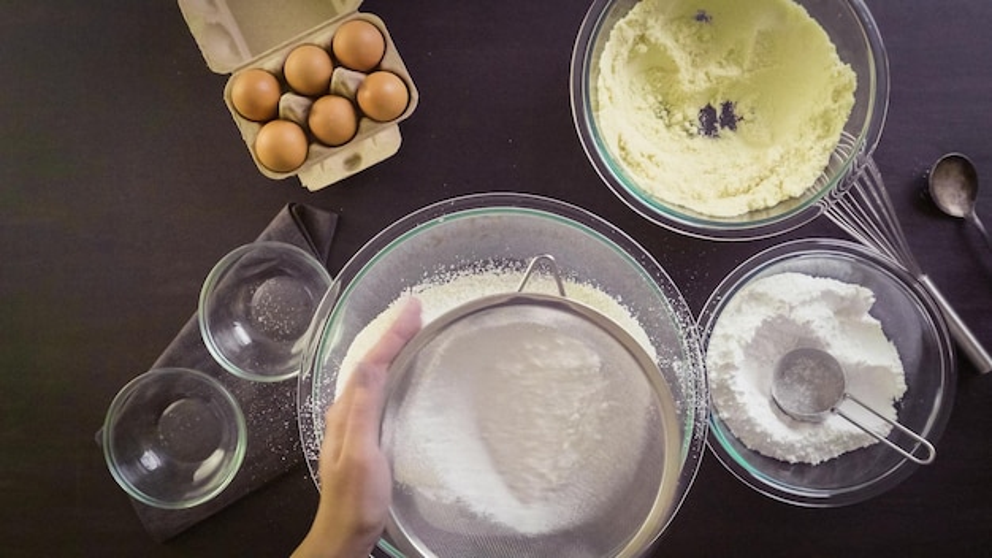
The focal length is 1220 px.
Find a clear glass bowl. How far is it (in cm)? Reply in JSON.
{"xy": [899, 328], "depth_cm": 104.9}
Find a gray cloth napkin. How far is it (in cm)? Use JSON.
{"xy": [252, 397], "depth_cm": 105.0}
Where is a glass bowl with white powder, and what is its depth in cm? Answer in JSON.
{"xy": [864, 347], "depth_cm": 104.4}
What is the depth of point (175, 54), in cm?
105.7
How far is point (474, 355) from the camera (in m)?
0.874
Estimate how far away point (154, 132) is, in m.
1.059
